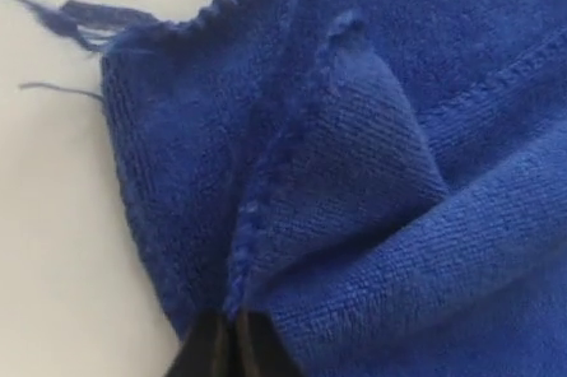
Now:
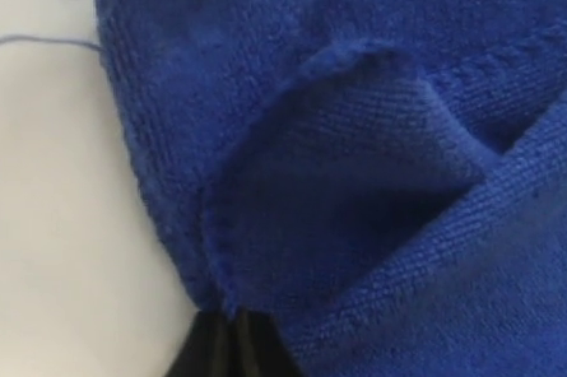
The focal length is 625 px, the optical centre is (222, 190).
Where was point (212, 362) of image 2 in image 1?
on the gripper
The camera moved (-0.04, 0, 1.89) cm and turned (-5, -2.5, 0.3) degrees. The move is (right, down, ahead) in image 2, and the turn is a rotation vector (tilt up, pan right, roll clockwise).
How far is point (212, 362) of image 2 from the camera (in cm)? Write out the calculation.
Match in image 1: it moves with the camera, so can't triangulate
Depth by eye ≈ 9.4 cm
